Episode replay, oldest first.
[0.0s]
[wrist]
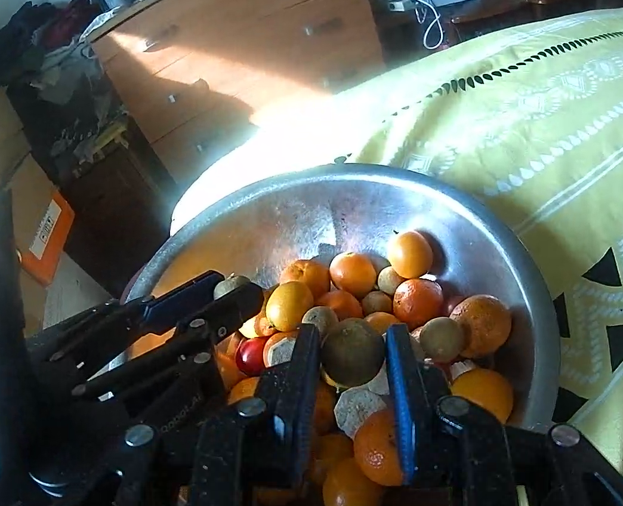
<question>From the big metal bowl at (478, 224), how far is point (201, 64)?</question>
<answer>921 mm</answer>
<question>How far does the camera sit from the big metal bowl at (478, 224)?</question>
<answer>231 mm</answer>
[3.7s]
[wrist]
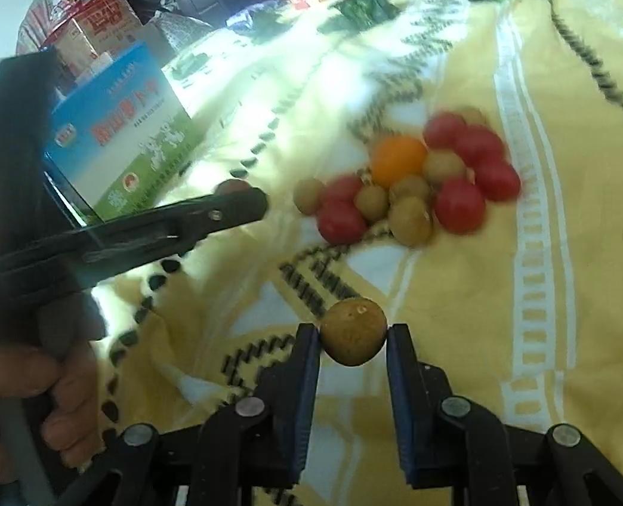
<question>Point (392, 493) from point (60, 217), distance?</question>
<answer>311 mm</answer>
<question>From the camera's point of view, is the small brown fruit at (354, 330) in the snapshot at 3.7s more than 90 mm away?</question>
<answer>Yes</answer>
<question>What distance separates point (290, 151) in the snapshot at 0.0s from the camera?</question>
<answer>457 mm</answer>
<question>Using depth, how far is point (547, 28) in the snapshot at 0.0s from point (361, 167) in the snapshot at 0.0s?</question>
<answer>573 mm</answer>
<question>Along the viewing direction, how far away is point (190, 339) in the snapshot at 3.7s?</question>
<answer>209 mm</answer>
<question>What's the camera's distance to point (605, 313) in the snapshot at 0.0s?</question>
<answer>208 mm</answer>
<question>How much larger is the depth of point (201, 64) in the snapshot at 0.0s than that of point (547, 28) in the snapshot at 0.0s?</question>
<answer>393 mm</answer>
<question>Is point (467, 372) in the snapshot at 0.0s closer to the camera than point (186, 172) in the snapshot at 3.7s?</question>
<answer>Yes</answer>
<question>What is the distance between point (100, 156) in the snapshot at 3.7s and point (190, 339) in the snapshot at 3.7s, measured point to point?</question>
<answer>229 mm</answer>
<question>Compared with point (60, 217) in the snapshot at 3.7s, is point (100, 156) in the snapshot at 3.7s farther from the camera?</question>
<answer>Yes</answer>
